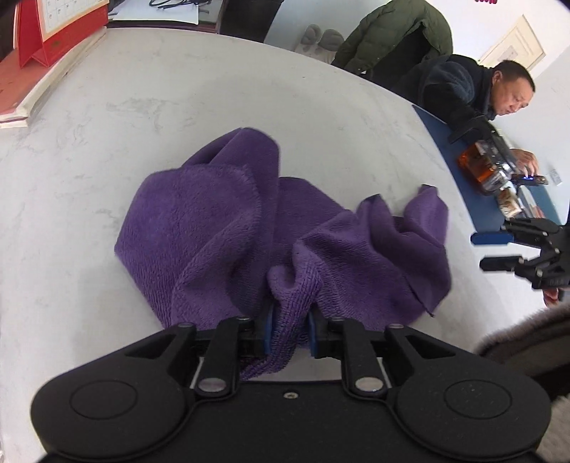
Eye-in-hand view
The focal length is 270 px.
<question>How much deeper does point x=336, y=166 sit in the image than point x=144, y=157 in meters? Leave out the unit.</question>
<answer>0.103</answer>
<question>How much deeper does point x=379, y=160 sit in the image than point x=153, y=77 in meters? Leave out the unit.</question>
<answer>0.103</answer>
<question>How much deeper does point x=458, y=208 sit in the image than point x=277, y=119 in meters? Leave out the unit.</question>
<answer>0.111</answer>
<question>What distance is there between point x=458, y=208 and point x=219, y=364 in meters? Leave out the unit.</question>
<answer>0.509</answer>
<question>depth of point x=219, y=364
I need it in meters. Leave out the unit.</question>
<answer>0.067</answer>
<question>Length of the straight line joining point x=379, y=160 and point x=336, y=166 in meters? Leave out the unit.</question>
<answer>0.096</answer>
